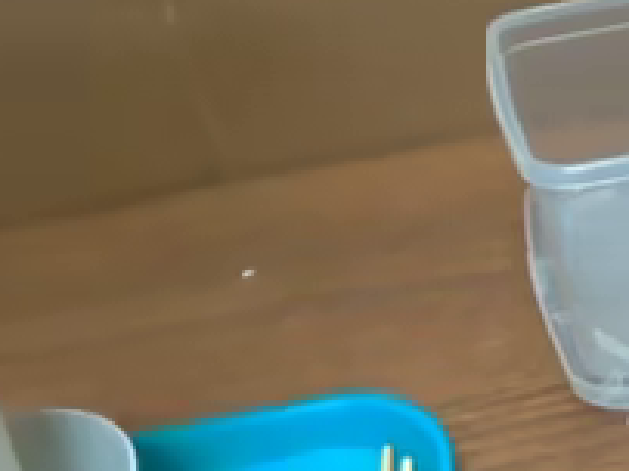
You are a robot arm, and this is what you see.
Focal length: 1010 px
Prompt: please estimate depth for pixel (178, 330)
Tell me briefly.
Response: The camera is 0.521 metres from pixel (178, 330).

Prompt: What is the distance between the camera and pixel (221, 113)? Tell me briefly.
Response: About 0.644 metres from the camera.

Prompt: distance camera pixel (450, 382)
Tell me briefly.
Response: The depth is 0.423 metres.

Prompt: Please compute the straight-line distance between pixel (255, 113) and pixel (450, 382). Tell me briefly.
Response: My estimate is 0.275 metres.

